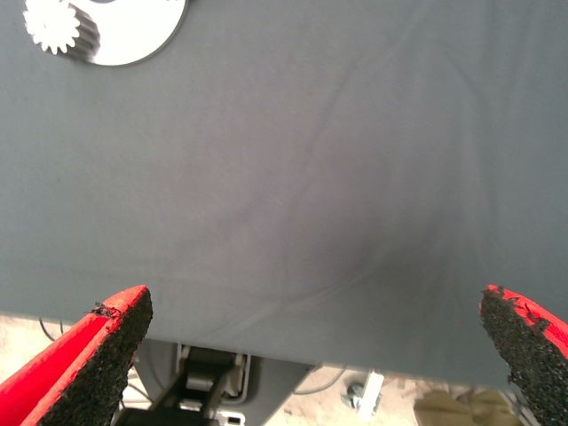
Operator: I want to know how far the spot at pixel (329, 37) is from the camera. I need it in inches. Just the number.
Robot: 11.0
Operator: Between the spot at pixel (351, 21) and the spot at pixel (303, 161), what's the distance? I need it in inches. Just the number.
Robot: 4.8
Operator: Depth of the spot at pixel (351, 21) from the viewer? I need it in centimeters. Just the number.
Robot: 27.9
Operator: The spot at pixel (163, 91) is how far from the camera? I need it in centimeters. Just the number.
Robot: 28.3
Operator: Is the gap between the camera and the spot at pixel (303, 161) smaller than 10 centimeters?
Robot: nope
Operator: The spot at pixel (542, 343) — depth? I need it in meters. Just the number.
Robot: 0.074
